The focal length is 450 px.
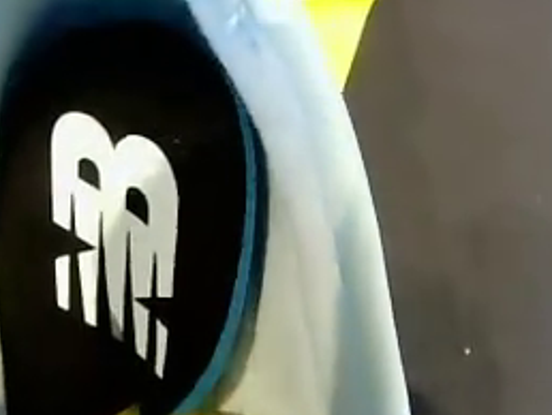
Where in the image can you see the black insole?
[116, 208]

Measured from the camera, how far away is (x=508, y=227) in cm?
14.6

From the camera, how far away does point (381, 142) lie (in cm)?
14.5

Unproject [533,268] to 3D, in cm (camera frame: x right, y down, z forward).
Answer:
(9.6, 1.9, 14.5)

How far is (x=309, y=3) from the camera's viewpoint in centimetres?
8.7

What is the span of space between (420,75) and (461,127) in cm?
2.2

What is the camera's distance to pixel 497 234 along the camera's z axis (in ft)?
0.48

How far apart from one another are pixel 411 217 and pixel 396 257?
0.046 ft

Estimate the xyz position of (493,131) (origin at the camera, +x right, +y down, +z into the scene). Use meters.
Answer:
(0.080, -0.028, 0.149)

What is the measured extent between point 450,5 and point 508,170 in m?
0.06

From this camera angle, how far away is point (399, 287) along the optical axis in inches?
5.51

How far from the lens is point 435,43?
15.1 centimetres

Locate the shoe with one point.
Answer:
[319,272]

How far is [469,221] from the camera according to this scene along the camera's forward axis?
144mm

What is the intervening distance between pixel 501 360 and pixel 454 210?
5.5 centimetres

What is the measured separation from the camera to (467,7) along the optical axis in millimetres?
155
